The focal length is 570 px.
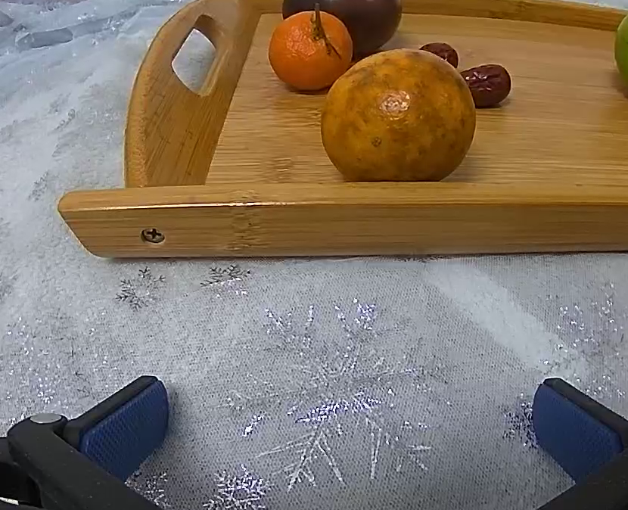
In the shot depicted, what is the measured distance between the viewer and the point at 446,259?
19.1 cm

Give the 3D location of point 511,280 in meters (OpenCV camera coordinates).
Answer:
(0.067, 0.009, 0.184)

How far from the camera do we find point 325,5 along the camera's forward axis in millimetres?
274

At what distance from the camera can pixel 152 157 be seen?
0.640ft

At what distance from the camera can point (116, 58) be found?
1.109 ft

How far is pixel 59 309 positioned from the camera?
181 millimetres

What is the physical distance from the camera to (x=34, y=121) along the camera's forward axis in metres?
0.29

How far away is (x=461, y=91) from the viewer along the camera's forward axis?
17.6cm

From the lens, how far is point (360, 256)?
0.19 m

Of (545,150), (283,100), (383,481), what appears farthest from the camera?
(283,100)

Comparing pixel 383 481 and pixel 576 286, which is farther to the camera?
pixel 576 286

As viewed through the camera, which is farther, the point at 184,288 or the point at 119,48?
the point at 119,48

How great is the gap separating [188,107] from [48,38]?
237mm

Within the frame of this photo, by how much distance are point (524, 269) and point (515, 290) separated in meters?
0.01

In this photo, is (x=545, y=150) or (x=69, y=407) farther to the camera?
(x=545, y=150)

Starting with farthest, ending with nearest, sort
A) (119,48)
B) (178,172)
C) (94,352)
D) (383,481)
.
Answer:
1. (119,48)
2. (178,172)
3. (94,352)
4. (383,481)

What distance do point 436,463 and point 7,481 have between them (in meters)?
0.10

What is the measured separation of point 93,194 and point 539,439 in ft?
0.51

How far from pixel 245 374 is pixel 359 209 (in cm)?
6.1

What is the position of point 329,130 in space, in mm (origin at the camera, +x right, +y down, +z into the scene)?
(5, -42, 186)

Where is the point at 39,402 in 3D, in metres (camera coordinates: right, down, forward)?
(-0.085, 0.045, 0.156)

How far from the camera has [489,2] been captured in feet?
1.18

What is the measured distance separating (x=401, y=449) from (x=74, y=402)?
96 mm
